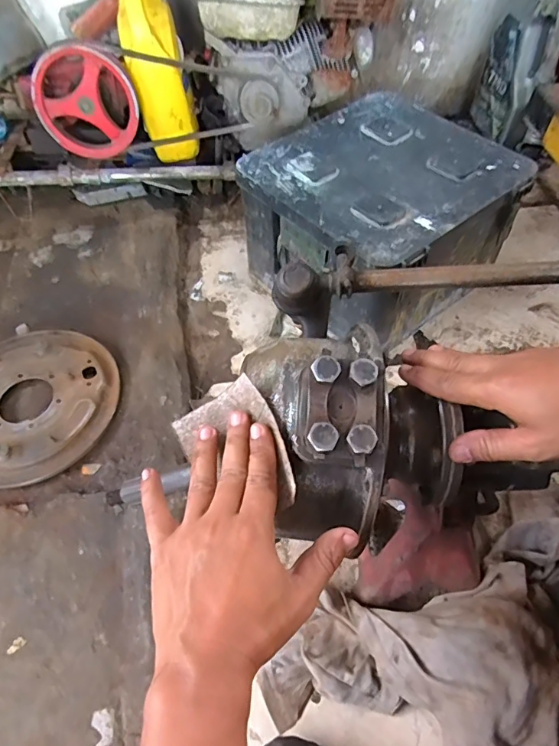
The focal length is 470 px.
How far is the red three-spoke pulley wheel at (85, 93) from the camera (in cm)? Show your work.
Endpoints: (85, 41), (85, 158)
Real span: about 22.2 cm
Apparent span = 158 - 41 = 117 px
Depth = focal length * real span / apparent span = 470 * 22.2 / 117 = 89.2 cm
